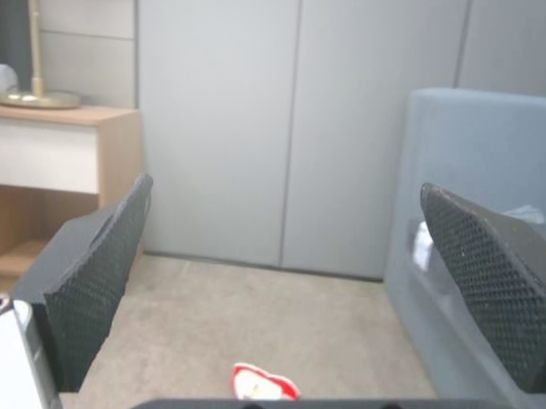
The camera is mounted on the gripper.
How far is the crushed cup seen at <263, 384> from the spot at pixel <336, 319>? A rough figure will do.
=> It's about 0.39 m.
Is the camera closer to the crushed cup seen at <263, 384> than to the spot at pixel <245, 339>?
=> yes
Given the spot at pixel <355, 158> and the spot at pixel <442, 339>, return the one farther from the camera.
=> The spot at pixel <355, 158> is deeper.
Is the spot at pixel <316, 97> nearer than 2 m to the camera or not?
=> yes
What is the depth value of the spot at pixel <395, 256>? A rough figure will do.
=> About 1.11 m.
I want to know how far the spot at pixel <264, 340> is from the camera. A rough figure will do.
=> 0.89 m.
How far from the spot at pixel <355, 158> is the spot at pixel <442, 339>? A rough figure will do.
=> The distance is about 0.54 m.
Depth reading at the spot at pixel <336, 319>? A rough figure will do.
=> I'd say 1.02 m.
